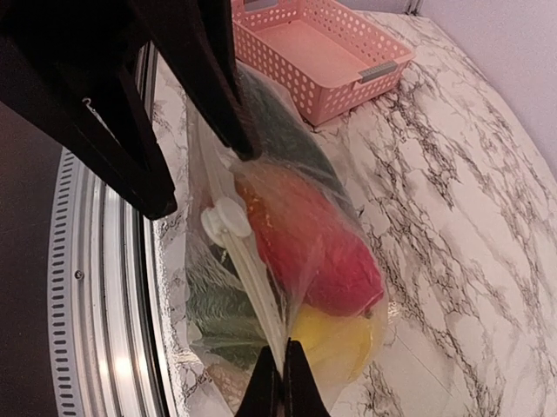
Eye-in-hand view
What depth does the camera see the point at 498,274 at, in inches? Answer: 12 in
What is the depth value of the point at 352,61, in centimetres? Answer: 49 cm
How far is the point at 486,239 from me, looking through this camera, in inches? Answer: 13 in
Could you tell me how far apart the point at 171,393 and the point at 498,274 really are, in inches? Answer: 17 in
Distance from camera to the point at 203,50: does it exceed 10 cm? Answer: no
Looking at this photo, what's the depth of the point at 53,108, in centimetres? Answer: 6 cm
